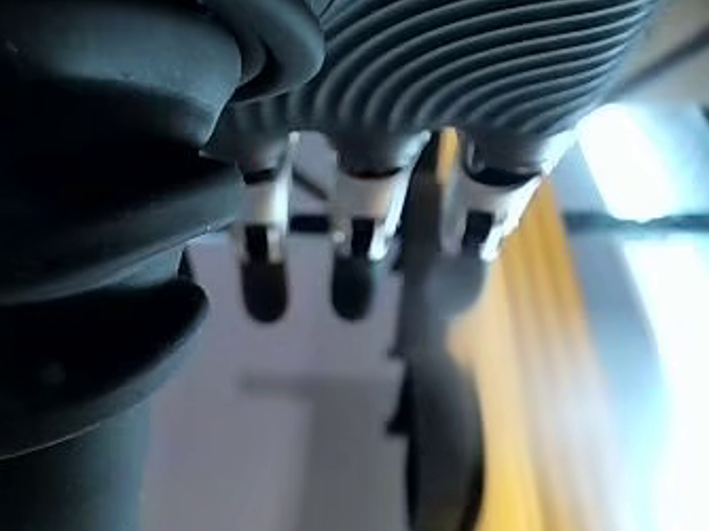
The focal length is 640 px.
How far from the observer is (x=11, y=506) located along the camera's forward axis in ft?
0.200

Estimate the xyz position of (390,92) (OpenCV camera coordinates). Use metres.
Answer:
(0.005, -0.025, 0.104)

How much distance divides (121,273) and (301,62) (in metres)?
0.031

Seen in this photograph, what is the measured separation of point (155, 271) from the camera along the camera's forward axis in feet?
0.223

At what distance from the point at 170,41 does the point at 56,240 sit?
20 mm

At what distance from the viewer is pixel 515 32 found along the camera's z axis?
94 millimetres

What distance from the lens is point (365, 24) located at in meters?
0.089

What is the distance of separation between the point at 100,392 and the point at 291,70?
0.041m

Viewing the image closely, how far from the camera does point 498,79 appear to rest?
10.2 cm

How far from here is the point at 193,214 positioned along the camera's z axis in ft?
0.213

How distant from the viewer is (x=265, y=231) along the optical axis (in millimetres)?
162

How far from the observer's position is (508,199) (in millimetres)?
143

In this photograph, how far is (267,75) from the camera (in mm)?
77

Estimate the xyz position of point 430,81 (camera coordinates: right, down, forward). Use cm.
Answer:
(1.1, -2.6, 10.2)

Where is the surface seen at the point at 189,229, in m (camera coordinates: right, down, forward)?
(-0.017, -0.004, 0.065)
